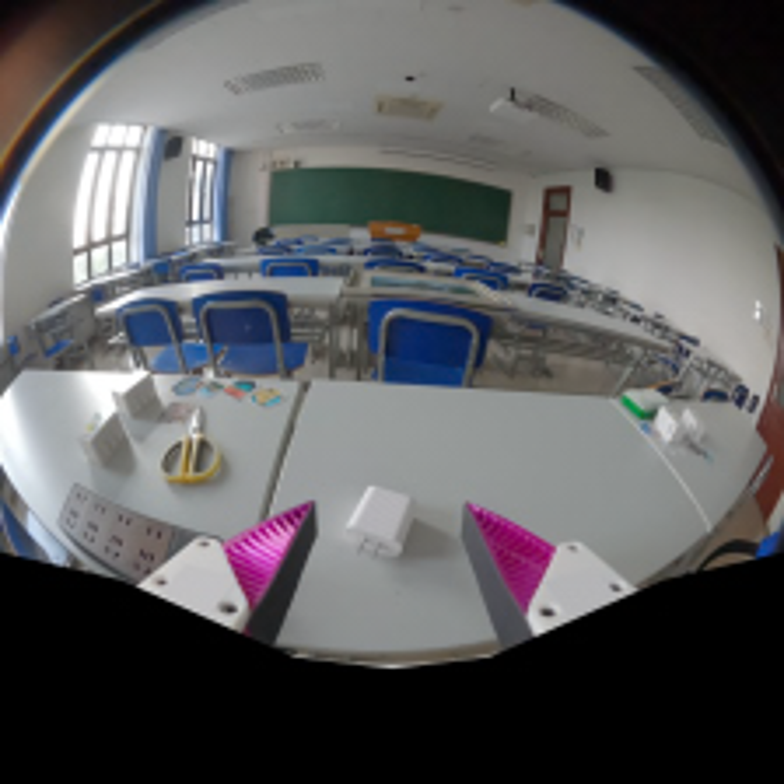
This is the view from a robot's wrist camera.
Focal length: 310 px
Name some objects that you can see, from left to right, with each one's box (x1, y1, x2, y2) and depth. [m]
- white box: [112, 374, 161, 416], 0.359 m
- blue chair: [116, 298, 210, 374], 0.893 m
- yellow-handled scissors: [161, 410, 220, 483], 0.288 m
- blue chair: [178, 262, 224, 284], 1.556 m
- blue chair: [192, 290, 308, 378], 0.966 m
- blue curtain: [214, 147, 234, 242], 4.385 m
- blue chair: [259, 256, 318, 276], 1.754 m
- green chalkboard: [270, 168, 511, 242], 6.091 m
- white box: [346, 486, 413, 556], 0.239 m
- blue chair: [368, 301, 494, 385], 0.944 m
- blue chair: [455, 266, 508, 290], 1.853 m
- brown door: [536, 186, 570, 270], 5.138 m
- black wall speaker: [595, 168, 612, 192], 3.221 m

